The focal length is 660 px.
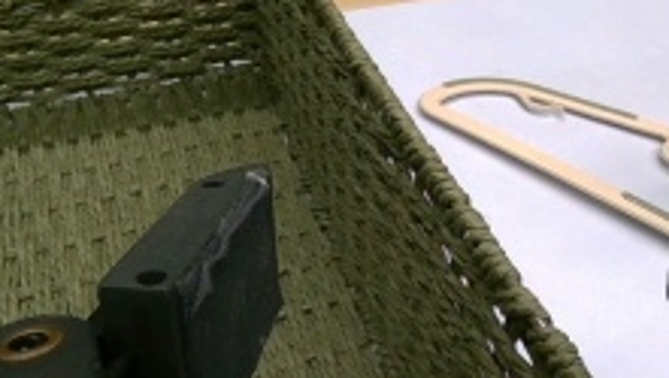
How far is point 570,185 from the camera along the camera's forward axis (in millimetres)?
340

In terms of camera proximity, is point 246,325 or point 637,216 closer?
point 246,325

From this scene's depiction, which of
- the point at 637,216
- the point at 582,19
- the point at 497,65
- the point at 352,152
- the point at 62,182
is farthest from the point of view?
the point at 582,19

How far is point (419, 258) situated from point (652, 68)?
0.318m

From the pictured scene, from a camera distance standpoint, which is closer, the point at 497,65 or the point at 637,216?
the point at 637,216

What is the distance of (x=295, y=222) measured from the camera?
0.321 meters

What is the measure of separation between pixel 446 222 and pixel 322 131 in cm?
12.3

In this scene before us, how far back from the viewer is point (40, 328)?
0.255ft

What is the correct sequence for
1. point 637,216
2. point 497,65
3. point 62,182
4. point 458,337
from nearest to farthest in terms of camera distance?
1. point 458,337
2. point 637,216
3. point 62,182
4. point 497,65

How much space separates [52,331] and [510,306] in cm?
9.5

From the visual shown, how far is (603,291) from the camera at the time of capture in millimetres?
286

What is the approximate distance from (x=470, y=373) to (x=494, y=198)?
175 mm

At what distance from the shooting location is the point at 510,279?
145 millimetres

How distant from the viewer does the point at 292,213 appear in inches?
12.84

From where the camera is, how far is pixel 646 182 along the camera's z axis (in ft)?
1.116

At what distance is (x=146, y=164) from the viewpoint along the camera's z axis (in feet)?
1.167

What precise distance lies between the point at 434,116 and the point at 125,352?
0.325 metres

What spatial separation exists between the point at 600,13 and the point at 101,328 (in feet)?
1.607

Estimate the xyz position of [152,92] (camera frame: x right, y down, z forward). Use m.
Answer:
(-0.102, -0.056, 0.402)

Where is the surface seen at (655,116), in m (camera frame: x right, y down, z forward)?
(0.199, -0.046, 0.386)

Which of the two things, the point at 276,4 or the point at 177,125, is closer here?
the point at 276,4

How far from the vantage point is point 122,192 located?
0.341 metres

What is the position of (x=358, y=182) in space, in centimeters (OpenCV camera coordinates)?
(1.0, -0.2, 24.2)
